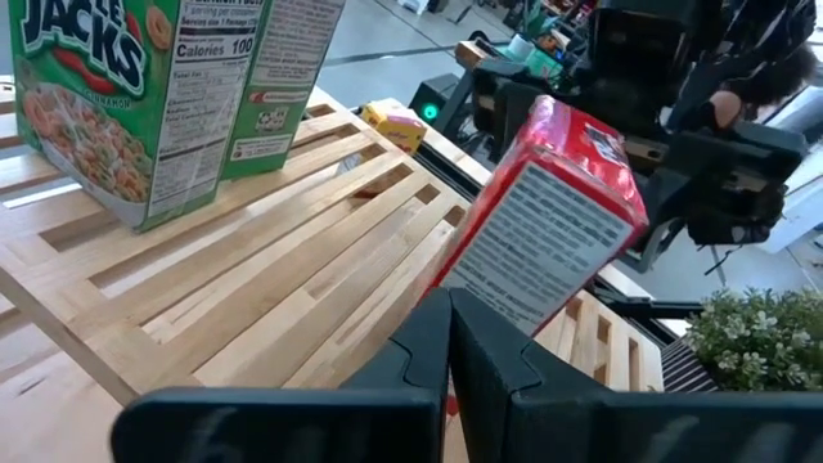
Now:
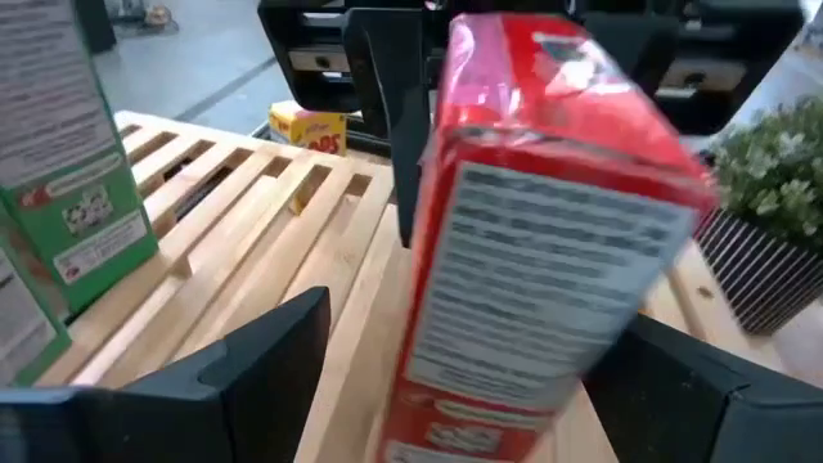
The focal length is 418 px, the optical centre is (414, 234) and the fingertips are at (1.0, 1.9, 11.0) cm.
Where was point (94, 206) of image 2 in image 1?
[276, 119]
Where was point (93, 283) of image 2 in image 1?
[241, 168]
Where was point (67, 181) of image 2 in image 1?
[275, 96]
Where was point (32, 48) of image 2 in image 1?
[316, 13]
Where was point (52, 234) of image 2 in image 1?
[246, 124]
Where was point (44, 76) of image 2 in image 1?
[309, 30]
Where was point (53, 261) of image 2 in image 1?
[235, 141]
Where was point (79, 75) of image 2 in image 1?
[324, 37]
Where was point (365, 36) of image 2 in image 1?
[506, 96]
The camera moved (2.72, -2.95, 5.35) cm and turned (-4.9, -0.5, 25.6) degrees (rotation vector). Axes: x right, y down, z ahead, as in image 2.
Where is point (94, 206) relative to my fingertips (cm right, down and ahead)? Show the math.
In image 1: (276, 119)
Lens distortion: small
With the camera's turn undone = (276, 119) rotated by (4.9, 0.5, -25.6) degrees = (232, 154)
Shift in x = 232 - 94 = 138 px
Pixels from centre = 232 - 414 = -182 px
Depth = (focal length * move right - pixels from centre * move ahead) / shift = (418 * 2.72 - (-182) * 5.35) / 138 = (1136.96 - (-973.7)) / 138 = 2110.66 / 138 = 15.3 cm
Right of the camera: about -11.9 cm
Down from the camera: about -1.1 cm
Offset = (right, down, depth) - fingertips = (-11.9, -1.1, 15.3) - (1.0, 1.9, 11.0) = (-12.9, -3.0, 4.3) cm
Between the fingers? no
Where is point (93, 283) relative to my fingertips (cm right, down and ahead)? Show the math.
In image 1: (241, 168)
Lens distortion: small
With the camera's turn undone = (241, 168) rotated by (4.9, 0.5, -25.6) degrees = (224, 214)
Shift in x = 224 - 93 = 131 px
Pixels from centre = 224 - 414 = -190 px
Depth = (focal length * move right - pixels from centre * move ahead) / shift = (418 * 2.72 - (-190) * 5.35) / 131 = (1136.96 - (-1016.5)) / 131 = 2153.46 / 131 = 16.4 cm
Right of the camera: about -12.8 cm
Down from the camera: about 1.9 cm
Offset = (right, down, depth) - fingertips = (-12.8, 1.9, 16.4) - (1.0, 1.9, 11.0) = (-13.8, 0.0, 5.4) cm
Between the fingers? no
